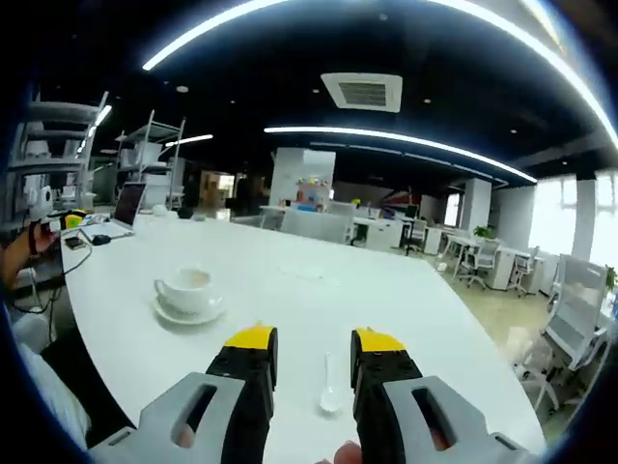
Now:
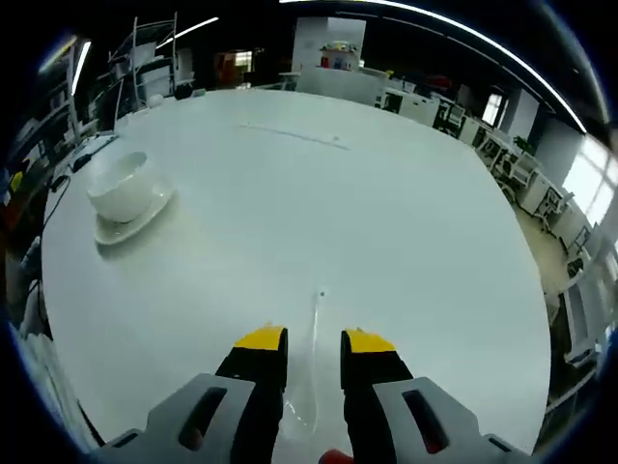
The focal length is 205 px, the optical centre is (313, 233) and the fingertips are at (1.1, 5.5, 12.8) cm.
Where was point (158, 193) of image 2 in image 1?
[212, 305]
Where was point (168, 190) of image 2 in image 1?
[221, 308]
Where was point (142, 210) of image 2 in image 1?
[202, 312]
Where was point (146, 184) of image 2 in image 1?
[206, 296]
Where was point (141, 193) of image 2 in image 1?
[201, 300]
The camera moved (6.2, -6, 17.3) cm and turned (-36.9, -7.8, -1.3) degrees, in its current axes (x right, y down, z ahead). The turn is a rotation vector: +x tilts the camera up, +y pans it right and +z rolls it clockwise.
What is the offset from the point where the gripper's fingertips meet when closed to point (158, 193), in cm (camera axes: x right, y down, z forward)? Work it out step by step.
Same point in image 1: (212, 305)
Lens distortion: too large to triangulate
Depth by eye ≈ 22.1 cm
Right of the camera ≈ -21.6 cm
Down from the camera ≈ -5.6 cm
From the fingertips = (right, down, depth) - fingertips = (-21.6, -5.6, 22.1) - (1.1, 5.5, 12.8) = (-22.7, -11.1, 9.3) cm
Would closing now pinch that exact spot? no
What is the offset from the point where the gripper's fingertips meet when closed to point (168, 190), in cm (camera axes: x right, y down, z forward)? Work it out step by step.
Same point in image 1: (221, 308)
Lens distortion: too large to triangulate
Depth by eye ≈ 22.8 cm
Right of the camera ≈ -20.2 cm
Down from the camera ≈ -6.0 cm
From the fingertips = (right, down, depth) - fingertips = (-20.2, -6.0, 22.8) - (1.1, 5.5, 12.8) = (-21.3, -11.5, 10.0) cm
Would closing now pinch that exact spot? no
